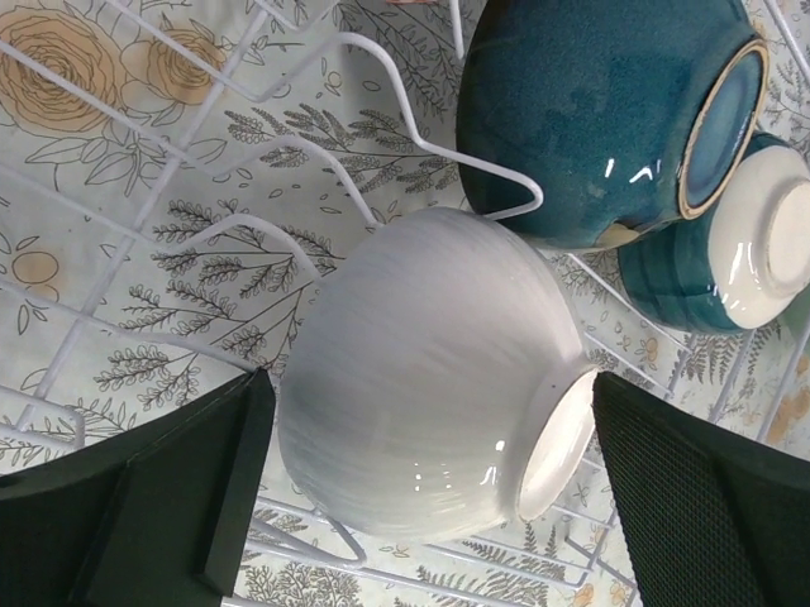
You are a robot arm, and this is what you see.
Would moving the gripper 3.6 inches in its pointing direction leave it still before the dark teal bowl at (598, 103)? (Y/N) -> N
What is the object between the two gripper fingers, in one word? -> Bowl
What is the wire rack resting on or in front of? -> The wire rack is over a surface printed with flowers and leaves.
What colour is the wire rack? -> The wire rack is white.
The dark teal bowl at (598, 103) right of the gripper? (Y/N) -> Y
